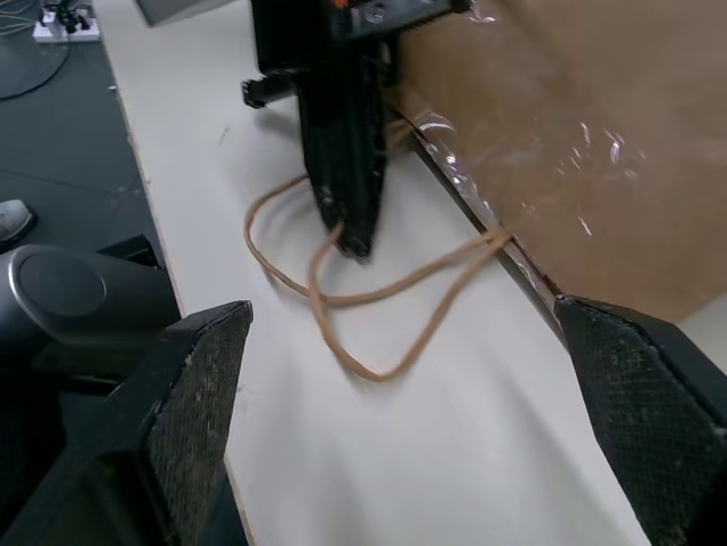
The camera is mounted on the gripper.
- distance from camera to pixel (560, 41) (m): 0.165
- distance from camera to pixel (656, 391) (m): 0.068
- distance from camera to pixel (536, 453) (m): 0.158
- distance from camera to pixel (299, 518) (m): 0.146
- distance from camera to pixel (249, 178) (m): 0.214
